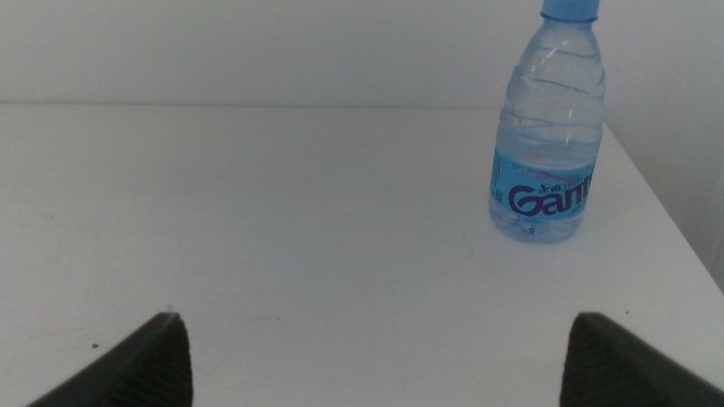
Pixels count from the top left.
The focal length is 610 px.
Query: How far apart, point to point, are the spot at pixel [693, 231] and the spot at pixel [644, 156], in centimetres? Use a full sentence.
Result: Going straight from the spot at pixel [693, 231] to the spot at pixel [644, 156] covers 11.7 centimetres.
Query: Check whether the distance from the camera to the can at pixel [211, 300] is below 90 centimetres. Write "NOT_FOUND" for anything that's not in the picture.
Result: NOT_FOUND
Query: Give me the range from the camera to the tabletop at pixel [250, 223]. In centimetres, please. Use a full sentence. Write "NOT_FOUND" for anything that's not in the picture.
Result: The photo places the tabletop at pixel [250, 223] at a depth of 45.0 centimetres.
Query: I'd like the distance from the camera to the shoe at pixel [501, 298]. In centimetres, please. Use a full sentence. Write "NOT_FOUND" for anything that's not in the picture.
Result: NOT_FOUND
